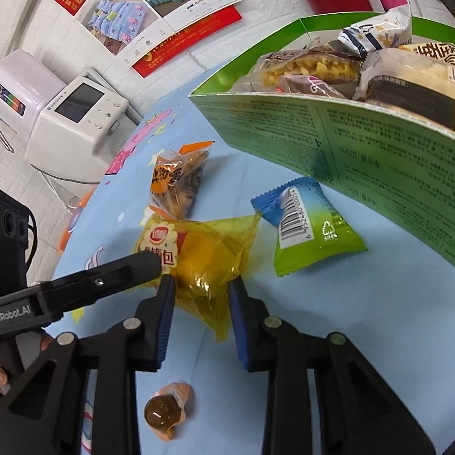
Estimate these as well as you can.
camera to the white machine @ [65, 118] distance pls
50.3 centimetres
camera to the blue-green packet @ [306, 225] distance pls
9.8 centimetres
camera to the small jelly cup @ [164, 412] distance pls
9.8 centimetres
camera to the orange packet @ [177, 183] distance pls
18.3 centimetres
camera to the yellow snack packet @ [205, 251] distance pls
11.3 centimetres
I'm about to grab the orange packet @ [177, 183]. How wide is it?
4.6 centimetres
